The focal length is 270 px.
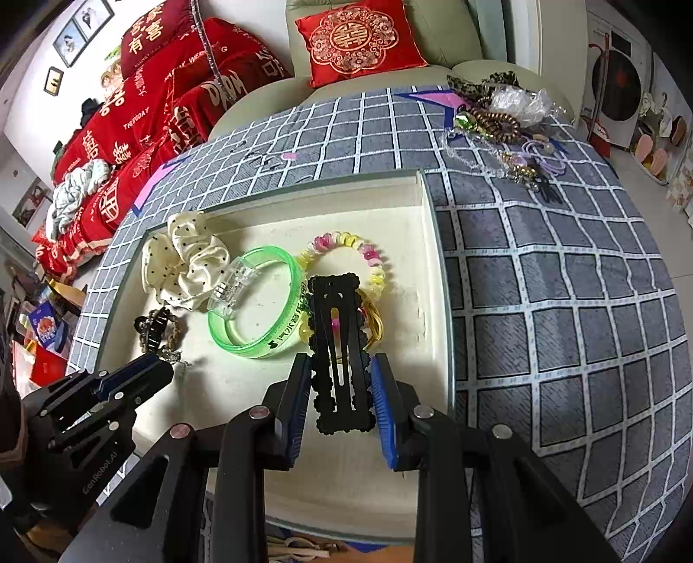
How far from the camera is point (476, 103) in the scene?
239 mm

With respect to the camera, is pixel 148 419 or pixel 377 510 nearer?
pixel 377 510

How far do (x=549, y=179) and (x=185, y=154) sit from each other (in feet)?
1.981

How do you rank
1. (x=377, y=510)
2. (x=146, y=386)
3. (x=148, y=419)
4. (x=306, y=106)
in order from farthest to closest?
(x=306, y=106), (x=148, y=419), (x=146, y=386), (x=377, y=510)

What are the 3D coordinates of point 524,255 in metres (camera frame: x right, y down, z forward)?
(0.126, -0.027, 0.148)

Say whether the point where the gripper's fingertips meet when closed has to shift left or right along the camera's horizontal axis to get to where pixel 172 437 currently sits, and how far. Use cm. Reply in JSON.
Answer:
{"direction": "left", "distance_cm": 4.9}

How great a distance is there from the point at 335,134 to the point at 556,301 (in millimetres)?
284

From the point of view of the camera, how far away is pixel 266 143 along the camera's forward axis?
12.53 inches

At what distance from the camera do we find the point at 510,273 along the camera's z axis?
0.148 m

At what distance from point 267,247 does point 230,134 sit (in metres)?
0.367

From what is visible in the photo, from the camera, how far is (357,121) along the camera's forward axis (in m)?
0.282

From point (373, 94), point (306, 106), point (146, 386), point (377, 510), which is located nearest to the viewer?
point (377, 510)

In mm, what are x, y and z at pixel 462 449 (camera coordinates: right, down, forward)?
(36, 45, 62)

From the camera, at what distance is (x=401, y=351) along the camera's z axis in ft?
0.475

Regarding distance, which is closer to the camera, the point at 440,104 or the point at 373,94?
the point at 440,104

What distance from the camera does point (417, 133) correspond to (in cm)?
24.0

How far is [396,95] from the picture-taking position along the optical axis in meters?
0.300

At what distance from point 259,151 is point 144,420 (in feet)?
1.099

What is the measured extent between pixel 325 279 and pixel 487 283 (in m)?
0.101

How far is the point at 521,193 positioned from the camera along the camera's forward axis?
171 millimetres

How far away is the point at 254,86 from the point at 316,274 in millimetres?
1277

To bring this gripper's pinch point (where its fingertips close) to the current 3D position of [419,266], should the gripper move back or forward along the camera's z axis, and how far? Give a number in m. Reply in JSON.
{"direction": "forward", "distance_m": 0.037}

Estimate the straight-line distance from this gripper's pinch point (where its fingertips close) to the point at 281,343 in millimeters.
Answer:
44

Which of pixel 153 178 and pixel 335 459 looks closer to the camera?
pixel 335 459

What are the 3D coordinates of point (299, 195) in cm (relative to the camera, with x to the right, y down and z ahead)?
(-3.1, -7.8, 19.4)

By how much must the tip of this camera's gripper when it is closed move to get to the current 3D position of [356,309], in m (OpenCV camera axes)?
(0.007, -0.030, 0.005)

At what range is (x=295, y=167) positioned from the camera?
0.262 meters
